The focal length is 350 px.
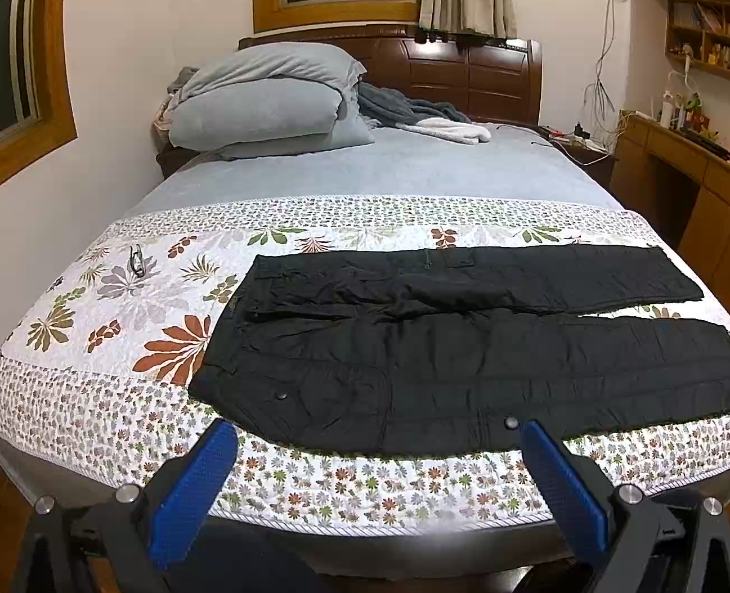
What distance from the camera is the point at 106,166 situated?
1.34m

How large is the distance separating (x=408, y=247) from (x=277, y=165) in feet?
2.35

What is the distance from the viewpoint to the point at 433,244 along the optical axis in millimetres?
726

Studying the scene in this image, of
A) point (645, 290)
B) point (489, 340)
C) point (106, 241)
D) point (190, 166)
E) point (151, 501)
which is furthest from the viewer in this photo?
point (190, 166)

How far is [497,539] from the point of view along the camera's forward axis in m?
0.30

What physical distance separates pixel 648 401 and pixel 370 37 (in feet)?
7.10

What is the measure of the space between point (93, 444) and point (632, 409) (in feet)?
2.45

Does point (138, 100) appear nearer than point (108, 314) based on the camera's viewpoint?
No

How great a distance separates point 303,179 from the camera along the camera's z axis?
3.427ft

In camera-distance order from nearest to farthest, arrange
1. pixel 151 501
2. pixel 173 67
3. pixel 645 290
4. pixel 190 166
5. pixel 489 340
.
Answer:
pixel 151 501
pixel 489 340
pixel 645 290
pixel 190 166
pixel 173 67

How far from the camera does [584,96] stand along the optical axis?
5.684 ft

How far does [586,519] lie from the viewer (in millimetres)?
60

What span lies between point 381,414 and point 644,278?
0.63m

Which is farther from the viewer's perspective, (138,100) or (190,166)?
(138,100)

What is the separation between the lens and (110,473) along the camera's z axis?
1.053 ft

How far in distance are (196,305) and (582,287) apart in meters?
0.70

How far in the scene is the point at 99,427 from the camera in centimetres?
35.5

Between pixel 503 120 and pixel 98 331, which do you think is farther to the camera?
pixel 503 120

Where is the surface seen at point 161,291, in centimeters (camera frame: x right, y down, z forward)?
(-40.0, -1.7, 60.0)

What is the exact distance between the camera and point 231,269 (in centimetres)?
66.2

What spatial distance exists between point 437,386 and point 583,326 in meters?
0.27

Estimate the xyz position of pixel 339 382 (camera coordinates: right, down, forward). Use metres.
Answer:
(-0.031, 0.104, 0.411)

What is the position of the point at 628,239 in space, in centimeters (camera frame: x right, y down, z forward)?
(69.4, -17.0, 71.5)
